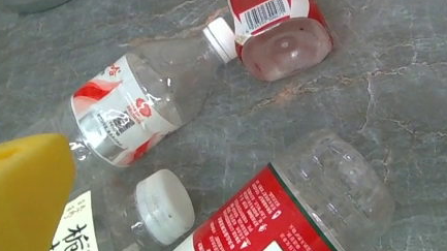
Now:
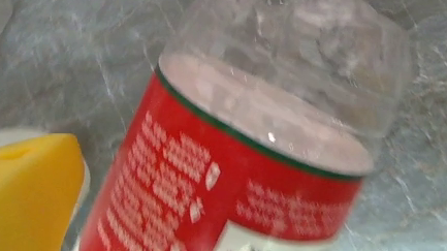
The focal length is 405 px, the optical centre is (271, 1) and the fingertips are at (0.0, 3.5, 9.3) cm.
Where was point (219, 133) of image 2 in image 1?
[287, 197]
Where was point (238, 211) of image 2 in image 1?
[281, 237]
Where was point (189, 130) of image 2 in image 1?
[275, 191]
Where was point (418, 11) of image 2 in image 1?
[416, 209]
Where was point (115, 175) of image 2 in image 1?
[229, 202]
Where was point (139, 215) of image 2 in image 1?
[235, 221]
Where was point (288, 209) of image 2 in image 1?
[303, 249]
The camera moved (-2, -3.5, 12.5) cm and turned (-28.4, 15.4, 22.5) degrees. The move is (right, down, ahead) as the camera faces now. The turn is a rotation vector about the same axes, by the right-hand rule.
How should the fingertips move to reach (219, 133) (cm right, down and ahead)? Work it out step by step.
Same point in image 1: (287, 197)
Lens distortion: small
Corrected for the turn = (287, 197) rotated by (28.4, -15.4, -22.5) degrees = (211, -11)
Shift in y = -11 - 133 = -144 px
Pixels from centre = -11 - 1 = -12 px
Depth = (focal length * move down - pixels from centre * move ahead) / shift = (405 * (-3.5) - (-12) * 12.5) / (-144) = (-1417.5 - (-150)) / (-144) = -1267.5 / (-144) = 8.8 cm
Right of the camera = (x - centre x) * depth / focal length = (219 - 271) * 8.8 / 405 = -1.1 cm
Down from the camera = (y - centre y) * depth / focal length = (133 - 1) * 8.8 / 405 = 2.9 cm
From the fingertips = (right, down, depth) - fingertips = (-1.1, 2.9, 8.8) - (0.0, 3.5, 9.3) = (-1.1, -0.6, -0.5) cm
Between the fingers? yes
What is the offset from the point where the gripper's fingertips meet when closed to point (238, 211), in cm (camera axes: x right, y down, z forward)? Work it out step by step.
Same point in image 1: (281, 237)
Lens distortion: small
Corrected for the turn = (281, 237) rotated by (28.4, -15.4, -22.5) degrees = (220, 20)
Shift in y = 20 - 211 = -191 px
Pixels from centre = 20 - 1 = 19 px
Depth = (focal length * move down - pixels from centre * move ahead) / shift = (405 * (-3.5) - 19 * 12.5) / (-191) = (-1417.5 - 237.5) / (-191) = -1655 / (-191) = 8.7 cm
Right of the camera = (x - centre x) * depth / focal length = (238 - 271) * 8.7 / 405 = -0.7 cm
Down from the camera = (y - centre y) * depth / focal length = (211 - 1) * 8.7 / 405 = 4.5 cm
From the fingertips = (right, down, depth) - fingertips = (-0.7, 4.5, 8.7) - (0.0, 3.5, 9.3) = (-0.7, 1.0, -0.6) cm
Between the fingers? yes
